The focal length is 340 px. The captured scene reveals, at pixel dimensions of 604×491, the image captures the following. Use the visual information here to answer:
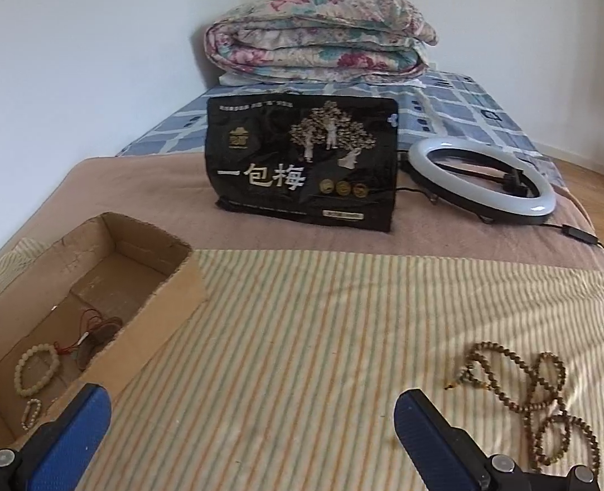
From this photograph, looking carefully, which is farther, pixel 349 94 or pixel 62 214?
pixel 349 94

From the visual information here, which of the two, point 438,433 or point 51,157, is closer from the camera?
point 438,433

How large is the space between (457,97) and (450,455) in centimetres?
114.8

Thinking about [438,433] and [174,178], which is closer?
[438,433]

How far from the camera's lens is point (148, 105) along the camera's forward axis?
835mm

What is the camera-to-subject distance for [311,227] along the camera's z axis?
417 mm

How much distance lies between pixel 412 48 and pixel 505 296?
91.1 centimetres

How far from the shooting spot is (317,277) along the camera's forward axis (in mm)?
343

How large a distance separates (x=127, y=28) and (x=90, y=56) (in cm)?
17.0

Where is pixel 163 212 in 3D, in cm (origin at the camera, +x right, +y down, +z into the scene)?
(-19.5, -5.0, 46.2)

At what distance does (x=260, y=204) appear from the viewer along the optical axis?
0.431 meters

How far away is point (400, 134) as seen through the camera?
677 mm

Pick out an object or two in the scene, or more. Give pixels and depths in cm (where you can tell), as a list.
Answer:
- long brown bead string [537,402]
- striped cloth [303,324]: 30.0 cm
- ring light [481,179]
- black pouch [303,168]: 40.0 cm

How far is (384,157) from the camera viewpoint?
360mm

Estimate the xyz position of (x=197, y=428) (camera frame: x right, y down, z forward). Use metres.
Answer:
(-0.076, 0.138, 0.225)

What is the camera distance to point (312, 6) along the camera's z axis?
878 mm

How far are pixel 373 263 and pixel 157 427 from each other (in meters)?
0.259

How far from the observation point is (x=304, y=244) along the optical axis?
1.282 ft
